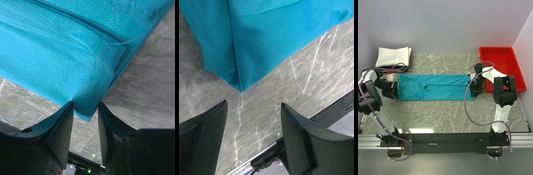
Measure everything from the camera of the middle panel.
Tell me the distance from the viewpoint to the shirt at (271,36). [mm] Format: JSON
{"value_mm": 135}
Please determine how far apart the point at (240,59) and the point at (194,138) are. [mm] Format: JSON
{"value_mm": 86}
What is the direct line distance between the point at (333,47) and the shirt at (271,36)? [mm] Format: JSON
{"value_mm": 158}
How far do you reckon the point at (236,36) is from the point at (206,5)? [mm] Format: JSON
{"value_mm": 33}
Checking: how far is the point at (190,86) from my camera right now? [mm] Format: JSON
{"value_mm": 155}
